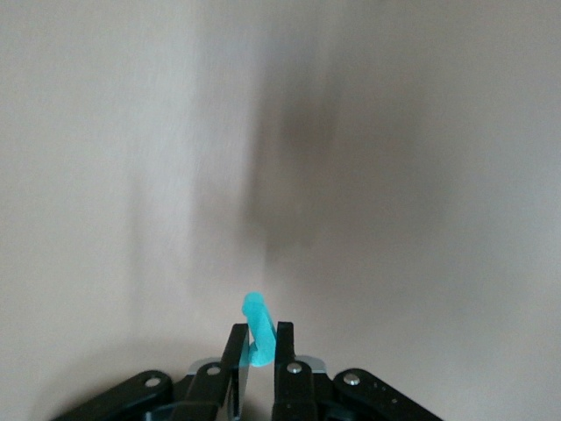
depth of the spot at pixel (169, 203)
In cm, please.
20.3 centimetres.
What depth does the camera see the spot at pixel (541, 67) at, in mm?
195 millimetres.
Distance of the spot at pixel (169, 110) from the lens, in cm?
18.7 centimetres.
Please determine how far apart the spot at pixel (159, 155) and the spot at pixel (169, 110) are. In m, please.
0.026 metres.
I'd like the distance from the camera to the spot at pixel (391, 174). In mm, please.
207 millimetres.
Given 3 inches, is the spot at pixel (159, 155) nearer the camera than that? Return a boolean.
False
